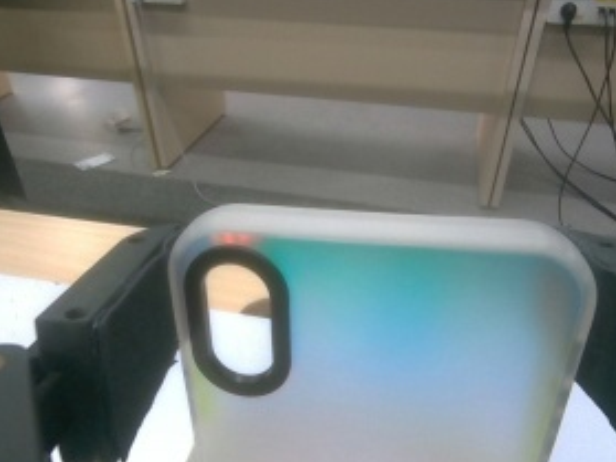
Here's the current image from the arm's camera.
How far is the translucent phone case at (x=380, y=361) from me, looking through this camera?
roughly 0.082 metres

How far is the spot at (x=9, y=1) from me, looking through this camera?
roughly 1.554 metres

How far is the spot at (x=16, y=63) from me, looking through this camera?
roughly 1.692 metres

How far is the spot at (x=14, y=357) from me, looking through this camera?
roughly 0.066 metres

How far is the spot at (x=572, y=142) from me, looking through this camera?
roughly 1.841 metres

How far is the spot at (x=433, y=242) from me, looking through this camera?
roughly 0.073 metres

